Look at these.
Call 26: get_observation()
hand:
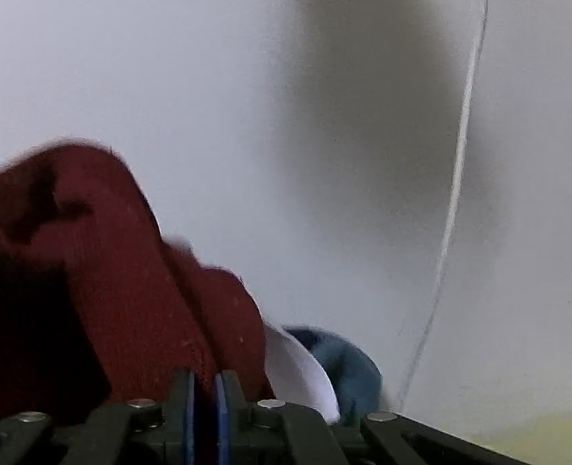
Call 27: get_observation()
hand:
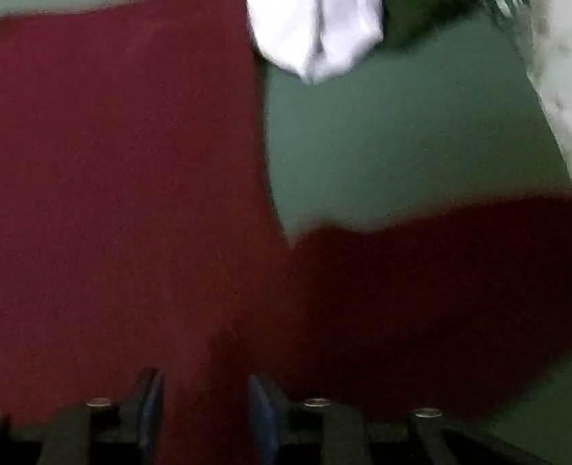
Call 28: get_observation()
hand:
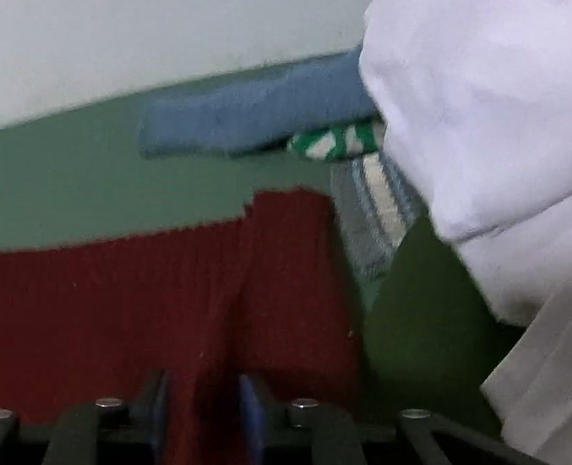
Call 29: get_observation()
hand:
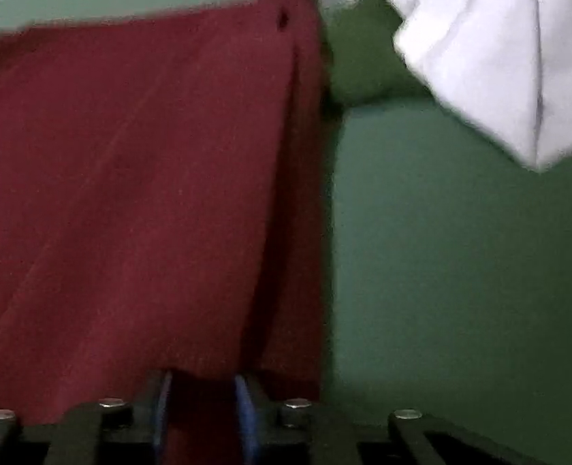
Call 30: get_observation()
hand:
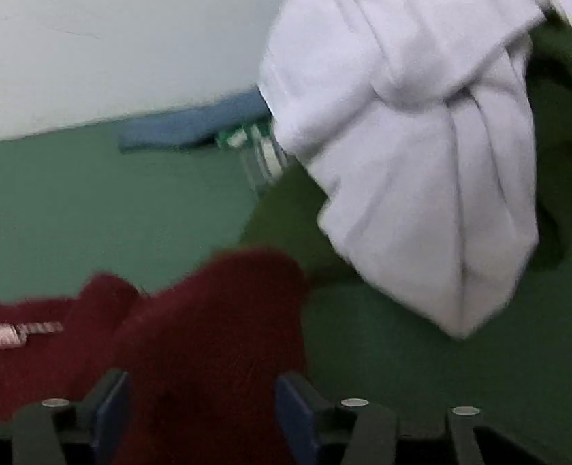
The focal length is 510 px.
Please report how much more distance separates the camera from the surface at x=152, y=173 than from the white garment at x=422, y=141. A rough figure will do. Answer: about 6 inches
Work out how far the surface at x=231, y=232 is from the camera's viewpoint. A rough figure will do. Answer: about 14 inches
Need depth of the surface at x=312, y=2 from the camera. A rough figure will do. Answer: about 14 inches
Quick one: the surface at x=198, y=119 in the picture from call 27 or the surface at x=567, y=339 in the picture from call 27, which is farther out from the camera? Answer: the surface at x=198, y=119 in the picture from call 27
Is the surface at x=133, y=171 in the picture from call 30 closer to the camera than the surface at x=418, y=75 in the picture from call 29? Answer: no
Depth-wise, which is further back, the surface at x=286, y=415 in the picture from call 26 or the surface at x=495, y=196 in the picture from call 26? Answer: the surface at x=495, y=196 in the picture from call 26
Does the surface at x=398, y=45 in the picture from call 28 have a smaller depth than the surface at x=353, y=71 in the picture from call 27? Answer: yes
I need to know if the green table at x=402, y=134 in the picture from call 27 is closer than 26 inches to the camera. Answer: yes
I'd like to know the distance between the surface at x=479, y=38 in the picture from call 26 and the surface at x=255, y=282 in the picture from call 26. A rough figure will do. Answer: about 14 inches
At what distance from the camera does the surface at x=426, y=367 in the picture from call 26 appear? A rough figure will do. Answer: about 24 inches
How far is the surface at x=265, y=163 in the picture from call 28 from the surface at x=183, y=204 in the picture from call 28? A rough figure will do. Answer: about 2 inches
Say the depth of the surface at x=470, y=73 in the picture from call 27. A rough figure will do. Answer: about 13 inches
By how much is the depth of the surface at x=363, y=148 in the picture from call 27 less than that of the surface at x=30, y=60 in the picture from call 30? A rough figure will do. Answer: 10 inches
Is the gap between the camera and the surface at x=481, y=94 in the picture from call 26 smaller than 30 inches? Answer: yes
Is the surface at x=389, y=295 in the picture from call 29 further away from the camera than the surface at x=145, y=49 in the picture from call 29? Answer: no
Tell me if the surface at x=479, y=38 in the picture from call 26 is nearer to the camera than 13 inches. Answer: no
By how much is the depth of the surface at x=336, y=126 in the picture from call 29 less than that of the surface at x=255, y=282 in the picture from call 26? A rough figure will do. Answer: 9 inches
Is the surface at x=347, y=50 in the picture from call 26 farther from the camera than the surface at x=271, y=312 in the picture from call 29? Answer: yes
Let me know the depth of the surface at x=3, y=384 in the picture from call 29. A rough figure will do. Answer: about 7 inches
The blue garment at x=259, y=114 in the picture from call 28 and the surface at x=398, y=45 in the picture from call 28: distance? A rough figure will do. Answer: about 5 inches
